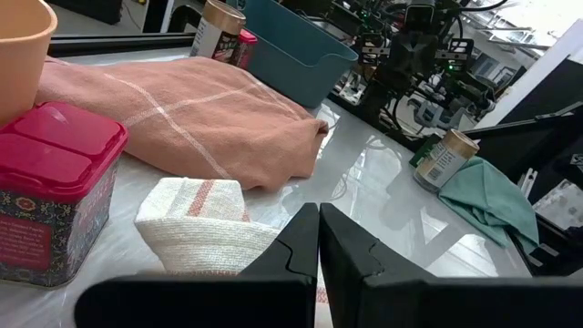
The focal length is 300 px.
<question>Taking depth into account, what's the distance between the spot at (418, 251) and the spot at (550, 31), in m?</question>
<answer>4.771 m</answer>
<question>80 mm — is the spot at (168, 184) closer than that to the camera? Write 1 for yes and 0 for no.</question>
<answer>0</answer>
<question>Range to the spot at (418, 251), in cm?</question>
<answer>39.2 cm</answer>
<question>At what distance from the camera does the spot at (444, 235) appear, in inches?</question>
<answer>18.3 in</answer>
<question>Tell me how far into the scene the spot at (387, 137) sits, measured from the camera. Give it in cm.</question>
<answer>72.7 cm</answer>
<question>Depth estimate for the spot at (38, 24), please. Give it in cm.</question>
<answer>15.6 cm</answer>
